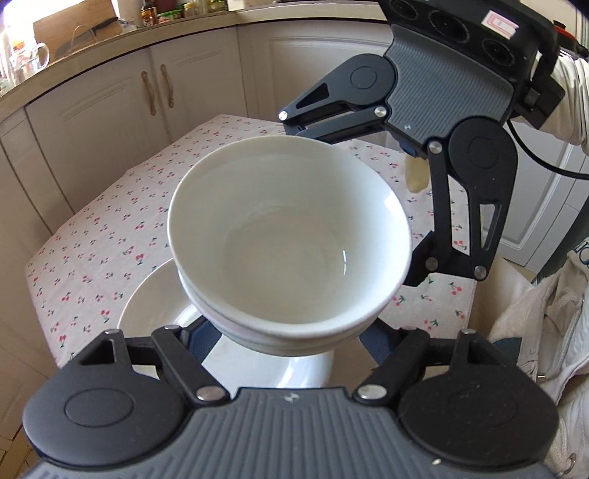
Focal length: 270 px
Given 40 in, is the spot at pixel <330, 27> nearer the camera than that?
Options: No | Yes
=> Yes
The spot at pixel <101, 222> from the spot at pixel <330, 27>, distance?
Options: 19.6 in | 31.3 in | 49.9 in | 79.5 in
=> 31.3 in
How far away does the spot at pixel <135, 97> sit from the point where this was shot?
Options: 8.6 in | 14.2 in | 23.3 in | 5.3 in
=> 23.3 in
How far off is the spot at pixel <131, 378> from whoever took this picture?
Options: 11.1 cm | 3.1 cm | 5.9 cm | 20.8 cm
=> 5.9 cm
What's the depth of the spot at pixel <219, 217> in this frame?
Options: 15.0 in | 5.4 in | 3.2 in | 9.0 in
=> 5.4 in
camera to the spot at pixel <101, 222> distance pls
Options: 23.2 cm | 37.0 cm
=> 37.0 cm
